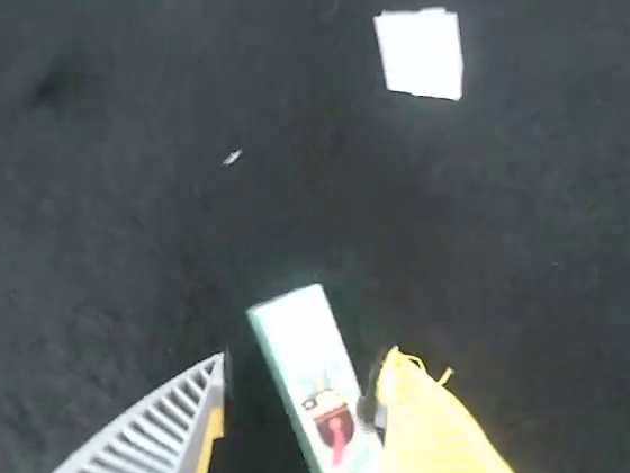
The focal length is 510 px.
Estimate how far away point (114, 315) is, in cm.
13.3
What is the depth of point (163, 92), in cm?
13.6
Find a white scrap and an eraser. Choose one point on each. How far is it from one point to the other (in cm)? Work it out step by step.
White scrap: at (422, 53), depth ≈ 14.7 cm
Eraser: at (322, 412), depth ≈ 12.8 cm
Difference in the image plane ≈ 10.2 cm
Depth difference = 14.7 − 12.8 = 1.9 cm
Straight-line distance = √(difference in the image plane² + depth difference²) = √(10.2² + 1.9²) = 10.4 cm
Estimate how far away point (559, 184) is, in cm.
15.2
